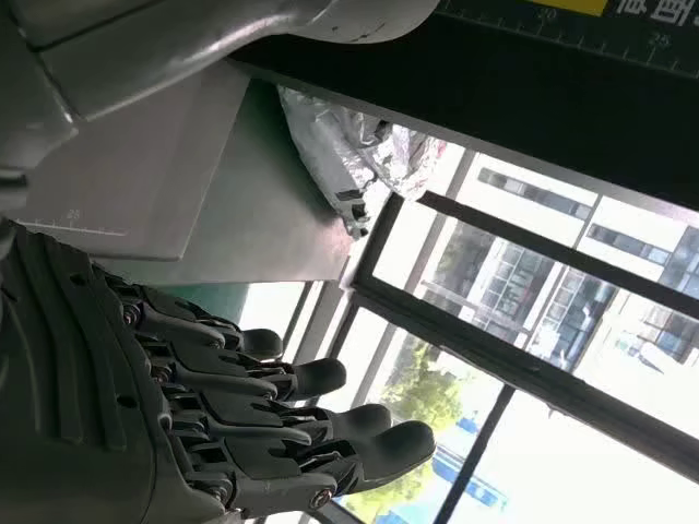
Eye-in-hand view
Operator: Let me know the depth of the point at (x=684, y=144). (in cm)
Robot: 20.7
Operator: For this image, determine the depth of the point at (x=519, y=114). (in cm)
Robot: 22.9
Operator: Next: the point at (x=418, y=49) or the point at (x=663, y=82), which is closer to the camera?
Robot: point at (x=663, y=82)
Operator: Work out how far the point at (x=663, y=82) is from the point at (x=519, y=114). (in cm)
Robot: 5.9
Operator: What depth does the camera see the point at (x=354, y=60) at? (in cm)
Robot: 26.1
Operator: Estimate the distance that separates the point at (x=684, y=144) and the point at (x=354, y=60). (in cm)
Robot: 16.3
